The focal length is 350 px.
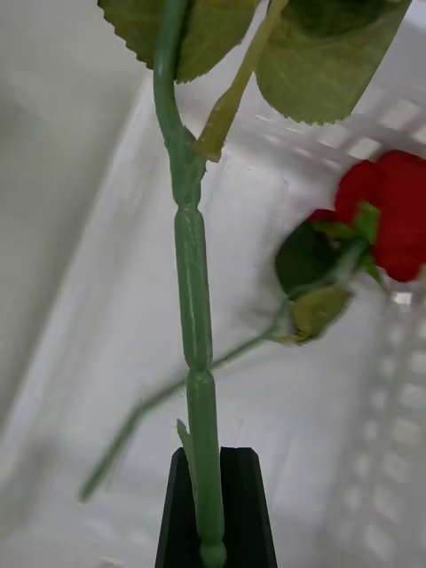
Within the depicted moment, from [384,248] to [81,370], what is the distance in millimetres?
218

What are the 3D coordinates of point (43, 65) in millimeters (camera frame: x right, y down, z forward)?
(-119, -160, 250)

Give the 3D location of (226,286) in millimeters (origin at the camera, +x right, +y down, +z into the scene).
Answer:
(13, 1, 249)

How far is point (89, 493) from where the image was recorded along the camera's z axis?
229mm

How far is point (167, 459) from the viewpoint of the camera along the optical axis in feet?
0.782

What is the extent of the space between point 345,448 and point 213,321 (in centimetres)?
13.6

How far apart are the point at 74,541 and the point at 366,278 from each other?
276 mm

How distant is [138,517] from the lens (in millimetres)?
231

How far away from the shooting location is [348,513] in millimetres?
248

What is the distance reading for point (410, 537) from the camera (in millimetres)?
213

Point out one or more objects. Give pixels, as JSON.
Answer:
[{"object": "green rose stem", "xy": [194, 302]}]

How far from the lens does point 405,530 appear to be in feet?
0.712

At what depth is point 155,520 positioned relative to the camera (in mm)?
234

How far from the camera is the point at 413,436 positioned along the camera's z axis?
0.233 m

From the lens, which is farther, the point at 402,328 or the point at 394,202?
the point at 402,328

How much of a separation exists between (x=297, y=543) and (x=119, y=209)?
26.9 centimetres
